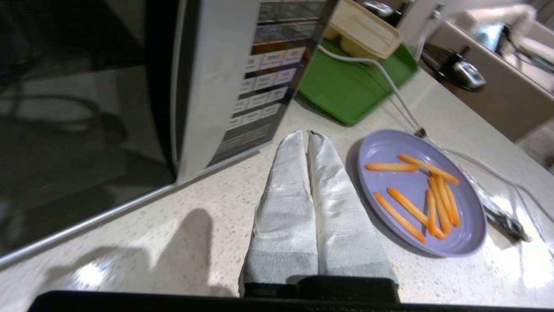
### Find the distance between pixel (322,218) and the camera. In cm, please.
around 8.5 cm

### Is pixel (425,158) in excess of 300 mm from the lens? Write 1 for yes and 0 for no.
1

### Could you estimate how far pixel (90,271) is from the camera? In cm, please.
around 21.5 cm

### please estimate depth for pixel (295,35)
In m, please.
around 0.202 m

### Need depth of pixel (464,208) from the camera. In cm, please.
around 38.9 cm

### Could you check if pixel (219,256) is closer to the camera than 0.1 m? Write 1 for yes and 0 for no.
0

